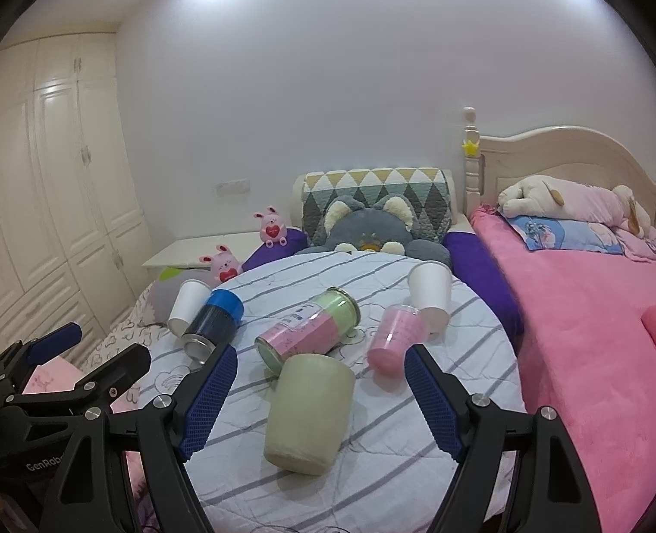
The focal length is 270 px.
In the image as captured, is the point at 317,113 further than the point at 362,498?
Yes

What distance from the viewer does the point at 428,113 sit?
1.03 meters

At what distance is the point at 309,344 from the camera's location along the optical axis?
302mm

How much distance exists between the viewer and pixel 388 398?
0.866ft

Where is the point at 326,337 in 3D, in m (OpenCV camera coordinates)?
(-0.002, 0.087, 0.319)

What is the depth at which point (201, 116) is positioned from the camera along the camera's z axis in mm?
1283

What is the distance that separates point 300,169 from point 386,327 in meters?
1.21

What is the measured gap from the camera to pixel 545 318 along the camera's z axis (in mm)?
503

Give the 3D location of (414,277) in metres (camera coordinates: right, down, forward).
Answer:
(0.129, 0.015, 0.383)

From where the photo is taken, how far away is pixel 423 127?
1071 mm

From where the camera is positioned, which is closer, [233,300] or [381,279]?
[233,300]

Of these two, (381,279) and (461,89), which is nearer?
(381,279)

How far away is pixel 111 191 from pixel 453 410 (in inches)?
87.20

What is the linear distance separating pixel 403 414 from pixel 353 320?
14.6cm

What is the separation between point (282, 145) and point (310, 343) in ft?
4.08

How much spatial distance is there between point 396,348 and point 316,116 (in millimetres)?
1231

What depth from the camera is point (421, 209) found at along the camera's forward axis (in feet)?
3.49

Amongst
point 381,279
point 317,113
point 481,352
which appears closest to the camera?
point 481,352

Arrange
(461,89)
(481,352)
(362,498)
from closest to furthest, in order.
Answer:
(362,498), (481,352), (461,89)

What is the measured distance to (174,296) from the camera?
1144 mm

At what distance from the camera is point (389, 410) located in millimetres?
249

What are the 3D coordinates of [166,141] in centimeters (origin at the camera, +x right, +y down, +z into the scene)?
(-107.8, -85.9, 141.2)

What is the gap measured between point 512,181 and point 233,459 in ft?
4.70
